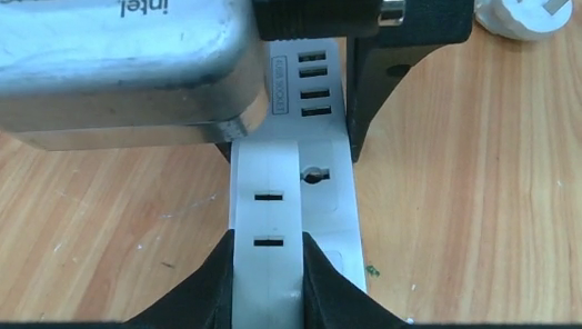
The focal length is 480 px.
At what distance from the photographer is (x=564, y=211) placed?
0.658 ft

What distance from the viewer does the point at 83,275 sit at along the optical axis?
209mm

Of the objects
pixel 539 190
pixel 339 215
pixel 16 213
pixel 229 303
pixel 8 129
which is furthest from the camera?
pixel 16 213

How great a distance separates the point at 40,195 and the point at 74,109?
20.2 cm

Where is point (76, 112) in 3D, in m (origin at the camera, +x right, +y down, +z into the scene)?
(-0.028, -0.007, 0.060)

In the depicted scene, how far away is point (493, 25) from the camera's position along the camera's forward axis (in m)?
0.25

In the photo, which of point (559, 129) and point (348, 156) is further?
point (559, 129)

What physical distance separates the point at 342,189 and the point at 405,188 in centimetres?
4.1

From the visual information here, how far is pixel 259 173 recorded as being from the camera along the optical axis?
12.3cm

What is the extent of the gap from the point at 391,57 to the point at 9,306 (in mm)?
191

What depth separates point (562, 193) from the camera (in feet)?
0.67

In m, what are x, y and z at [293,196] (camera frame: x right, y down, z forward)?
(0.001, 0.008, 0.120)

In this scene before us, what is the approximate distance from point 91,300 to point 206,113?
6.74 inches

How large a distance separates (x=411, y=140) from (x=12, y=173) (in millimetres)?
203

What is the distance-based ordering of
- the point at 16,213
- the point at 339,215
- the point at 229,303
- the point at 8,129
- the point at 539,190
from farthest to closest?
1. the point at 16,213
2. the point at 539,190
3. the point at 339,215
4. the point at 229,303
5. the point at 8,129

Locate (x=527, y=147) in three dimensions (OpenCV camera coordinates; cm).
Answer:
(10.6, -0.8, 21.9)

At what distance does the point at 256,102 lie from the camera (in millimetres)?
67

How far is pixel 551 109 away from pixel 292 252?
17.4 cm

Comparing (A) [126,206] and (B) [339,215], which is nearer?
(B) [339,215]

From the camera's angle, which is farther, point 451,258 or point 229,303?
point 451,258

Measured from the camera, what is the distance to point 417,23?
0.11 m

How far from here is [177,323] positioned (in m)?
0.08

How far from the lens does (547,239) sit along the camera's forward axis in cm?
19.5
